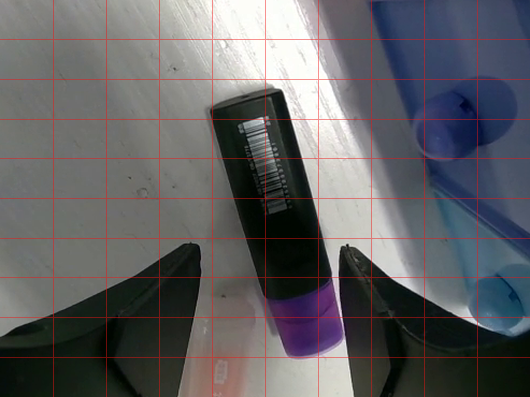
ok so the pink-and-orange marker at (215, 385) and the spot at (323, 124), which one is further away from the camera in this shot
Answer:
pink-and-orange marker at (215, 385)
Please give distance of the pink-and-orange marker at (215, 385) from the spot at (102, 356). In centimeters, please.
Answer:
11.3
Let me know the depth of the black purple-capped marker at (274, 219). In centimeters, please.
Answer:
13.9
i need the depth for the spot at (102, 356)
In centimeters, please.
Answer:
7.3
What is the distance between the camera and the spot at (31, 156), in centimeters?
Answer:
13.5
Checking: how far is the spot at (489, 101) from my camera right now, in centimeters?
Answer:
9.8
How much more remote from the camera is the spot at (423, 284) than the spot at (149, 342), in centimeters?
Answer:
9.0
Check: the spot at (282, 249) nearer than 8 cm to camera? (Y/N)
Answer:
N
